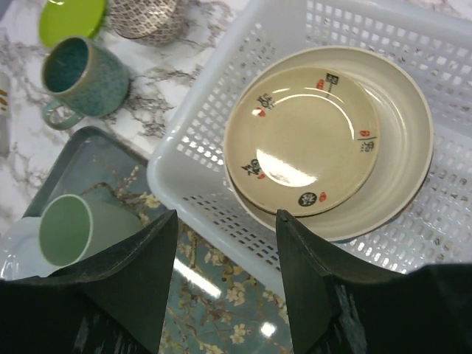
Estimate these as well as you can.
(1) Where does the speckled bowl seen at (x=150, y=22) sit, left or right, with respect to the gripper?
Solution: Left.
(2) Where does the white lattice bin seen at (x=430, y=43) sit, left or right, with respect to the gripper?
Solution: Right.
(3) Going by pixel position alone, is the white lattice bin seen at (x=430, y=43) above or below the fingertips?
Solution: Above.
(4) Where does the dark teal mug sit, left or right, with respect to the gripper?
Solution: Left.
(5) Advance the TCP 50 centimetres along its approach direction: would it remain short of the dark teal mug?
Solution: No.
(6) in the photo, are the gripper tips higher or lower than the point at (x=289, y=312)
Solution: Higher.
